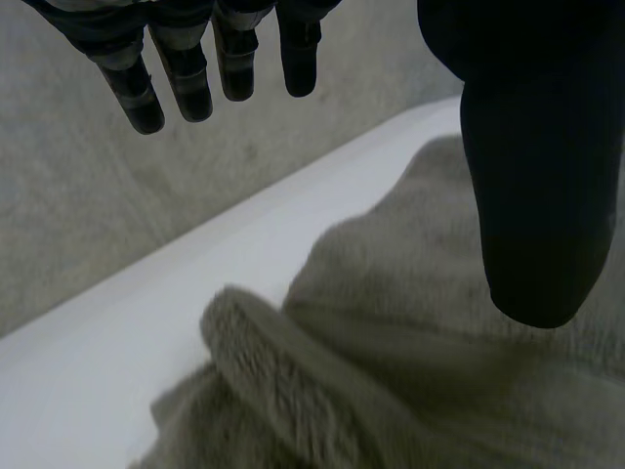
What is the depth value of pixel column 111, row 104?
56.4 centimetres
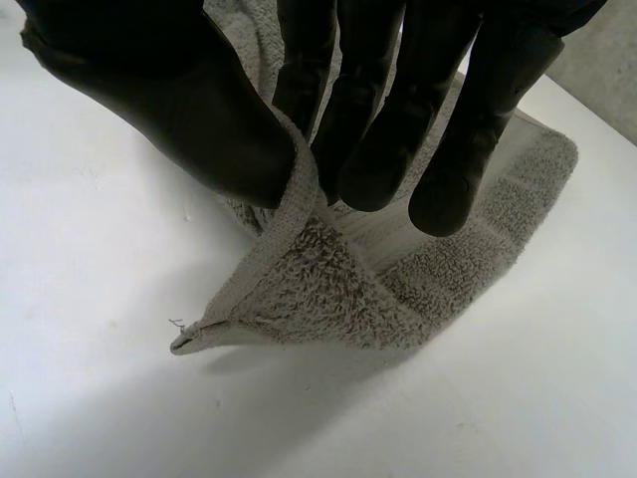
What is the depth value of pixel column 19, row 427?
18.4 centimetres
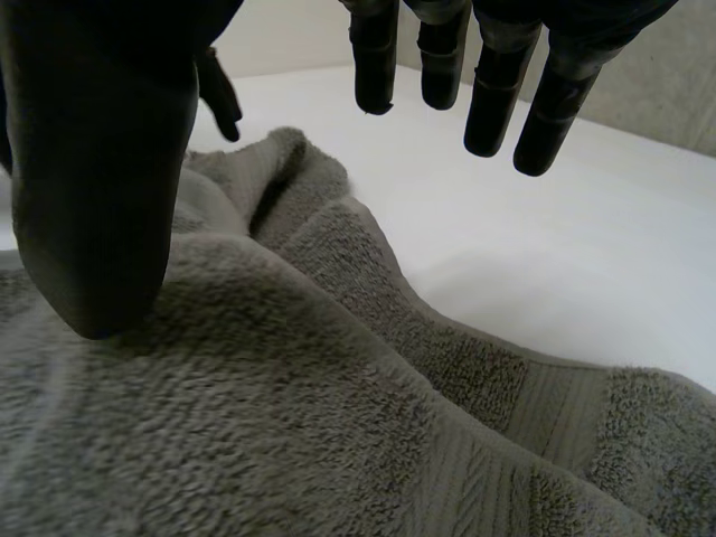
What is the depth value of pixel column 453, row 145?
52.0 centimetres
